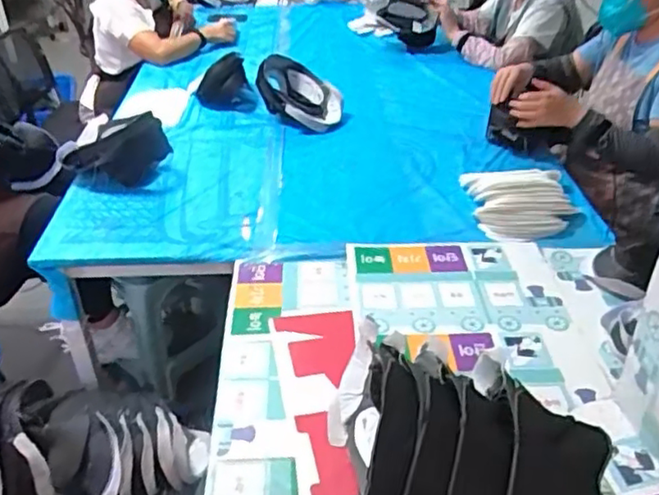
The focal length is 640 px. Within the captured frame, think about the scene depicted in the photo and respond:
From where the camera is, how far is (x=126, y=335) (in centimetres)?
191.7

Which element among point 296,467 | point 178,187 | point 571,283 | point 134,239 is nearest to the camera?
point 296,467

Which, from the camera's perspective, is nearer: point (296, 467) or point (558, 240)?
point (296, 467)

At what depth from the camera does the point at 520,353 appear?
42.31 inches

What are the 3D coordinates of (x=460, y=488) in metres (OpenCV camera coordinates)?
(0.160, 0.296, 0.790)

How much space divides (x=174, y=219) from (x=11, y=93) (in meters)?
1.505

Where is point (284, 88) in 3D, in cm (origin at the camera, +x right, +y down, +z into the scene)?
(-12.7, -45.5, 183.8)

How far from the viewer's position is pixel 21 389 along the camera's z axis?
1291 mm

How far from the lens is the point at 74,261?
1291mm

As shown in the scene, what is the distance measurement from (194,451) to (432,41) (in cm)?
172.2

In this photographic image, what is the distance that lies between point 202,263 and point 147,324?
697 mm

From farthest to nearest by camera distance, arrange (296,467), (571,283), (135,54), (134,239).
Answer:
(135,54), (134,239), (571,283), (296,467)

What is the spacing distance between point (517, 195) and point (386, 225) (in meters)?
0.306

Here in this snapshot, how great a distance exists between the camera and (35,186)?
1.707 m

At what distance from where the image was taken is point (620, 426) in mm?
928

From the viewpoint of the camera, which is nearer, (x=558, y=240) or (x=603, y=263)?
(x=603, y=263)

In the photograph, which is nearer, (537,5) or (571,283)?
(571,283)

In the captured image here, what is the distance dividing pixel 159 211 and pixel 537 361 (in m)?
0.881

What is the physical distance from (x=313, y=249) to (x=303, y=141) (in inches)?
23.16

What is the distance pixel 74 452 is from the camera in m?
1.193

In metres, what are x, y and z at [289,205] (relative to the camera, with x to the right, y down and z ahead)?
(-0.103, -0.109, 1.666)

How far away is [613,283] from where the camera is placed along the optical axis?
3.955ft

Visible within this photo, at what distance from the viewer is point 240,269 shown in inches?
49.93
